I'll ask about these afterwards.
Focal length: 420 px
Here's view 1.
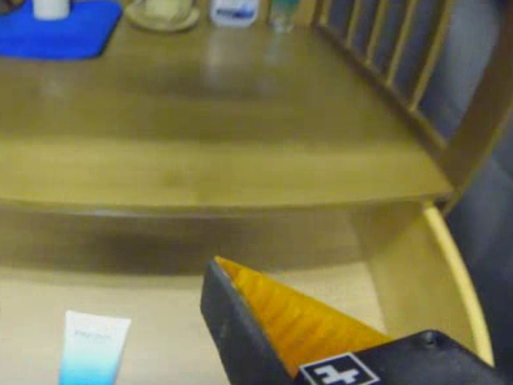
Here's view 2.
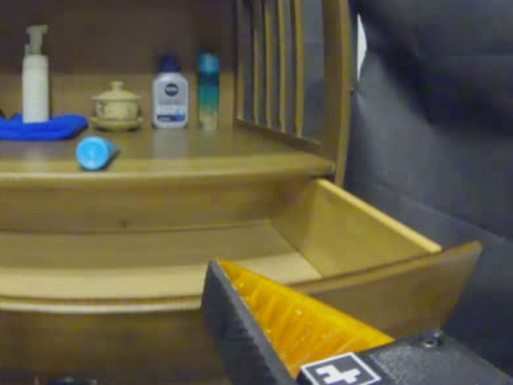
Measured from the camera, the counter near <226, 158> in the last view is 47.3 cm away.
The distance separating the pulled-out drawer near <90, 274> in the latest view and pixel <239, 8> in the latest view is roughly 54.0 cm.
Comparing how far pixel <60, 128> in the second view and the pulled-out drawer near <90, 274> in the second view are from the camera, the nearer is the pulled-out drawer near <90, 274> in the second view.
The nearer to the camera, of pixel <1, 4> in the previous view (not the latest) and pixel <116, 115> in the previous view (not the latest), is pixel <116, 115> in the previous view (not the latest).
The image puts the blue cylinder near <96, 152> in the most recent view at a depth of 37.9 cm.
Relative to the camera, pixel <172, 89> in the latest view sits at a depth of 65.5 cm.
